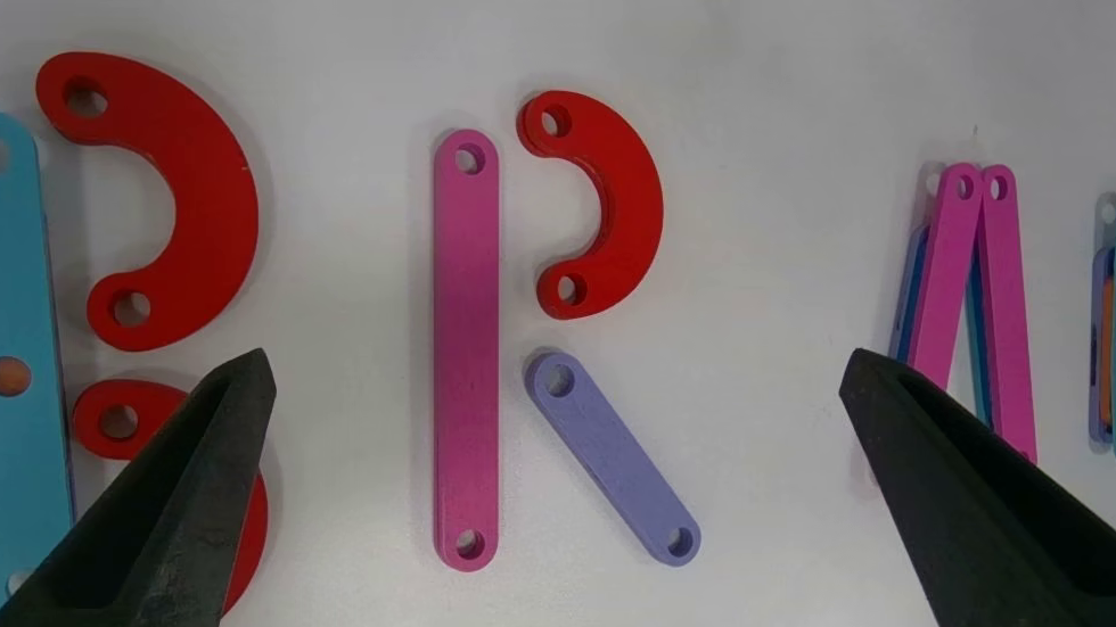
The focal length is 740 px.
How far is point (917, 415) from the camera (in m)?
0.100
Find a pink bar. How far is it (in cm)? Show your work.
Pixel: (465, 189)
Opposite edges: (466, 130), (466, 570)
Size in pixels = 570 - 130 = 440 px
True size ≈ 12.9 cm
Distance = focal length · true size / size in pixels = 740 · 12.9 / 440 = 21.7 cm
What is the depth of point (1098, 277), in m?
0.323
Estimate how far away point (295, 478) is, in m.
0.207
